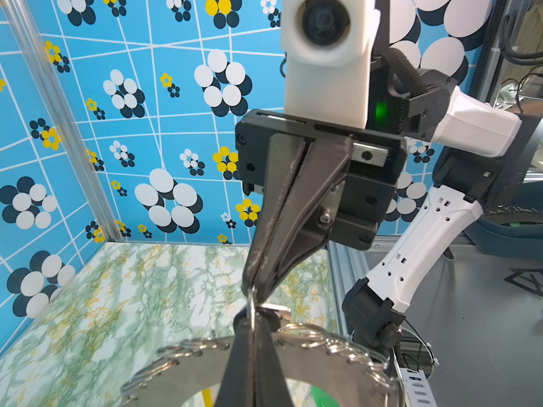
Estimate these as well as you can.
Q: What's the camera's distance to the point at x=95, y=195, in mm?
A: 751 mm.
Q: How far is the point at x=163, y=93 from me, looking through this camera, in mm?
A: About 603 mm.
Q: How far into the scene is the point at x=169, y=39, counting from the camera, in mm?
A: The depth is 540 mm.
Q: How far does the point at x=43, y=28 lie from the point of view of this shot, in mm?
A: 534 mm from the camera.
